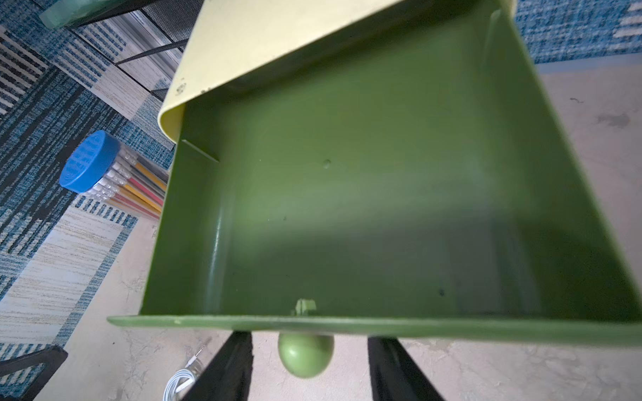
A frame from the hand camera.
Length of the straight line joining pixel (179,358) and the round knob at pixel (305,355)? About 346 mm
Please report how much more distance separates the camera from the green top drawer at pixel (379,193) than from the round knob at pixel (305,355). About 34 mm
Please tell me the depth of pixel (197,371) as seen from the camera. About 313 mm
distance camera pixel (42,92) About 425 mm
What's nearer the camera in this picture, pixel (427,46) or pixel (559,79)? Pixel (427,46)
Can you see whether pixel (432,364) or pixel (473,59) is farther from the camera? Pixel (432,364)
